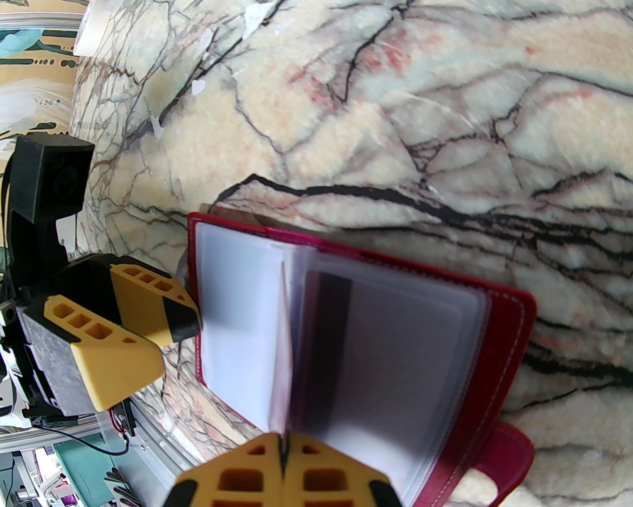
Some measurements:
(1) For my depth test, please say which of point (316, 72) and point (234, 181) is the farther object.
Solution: point (234, 181)
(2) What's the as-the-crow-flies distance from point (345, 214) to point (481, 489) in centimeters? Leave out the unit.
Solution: 11.4
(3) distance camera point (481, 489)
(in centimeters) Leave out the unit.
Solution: 7.7
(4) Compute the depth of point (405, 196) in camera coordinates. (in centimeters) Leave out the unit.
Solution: 9.5
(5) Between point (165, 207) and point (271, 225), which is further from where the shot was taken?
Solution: point (165, 207)
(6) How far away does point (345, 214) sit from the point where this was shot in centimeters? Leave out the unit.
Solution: 11.1
